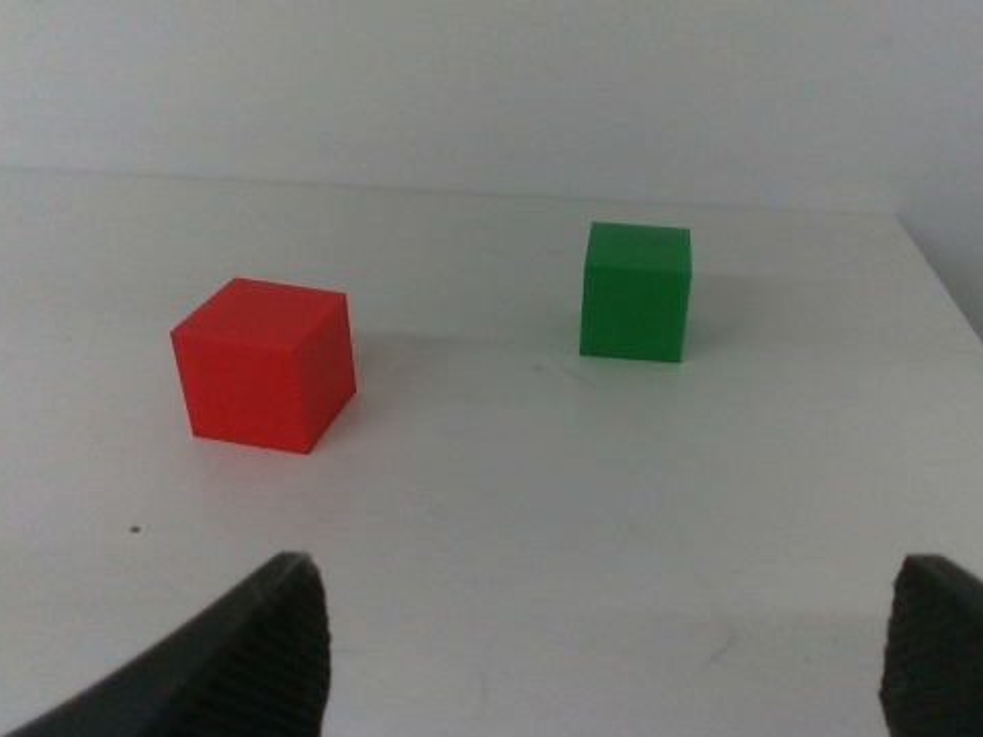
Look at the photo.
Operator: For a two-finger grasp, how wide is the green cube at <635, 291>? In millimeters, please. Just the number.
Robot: 50
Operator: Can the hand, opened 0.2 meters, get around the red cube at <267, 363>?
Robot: yep
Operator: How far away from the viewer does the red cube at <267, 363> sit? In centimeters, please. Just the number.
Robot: 36.6
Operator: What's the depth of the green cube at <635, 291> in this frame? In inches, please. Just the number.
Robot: 17.2
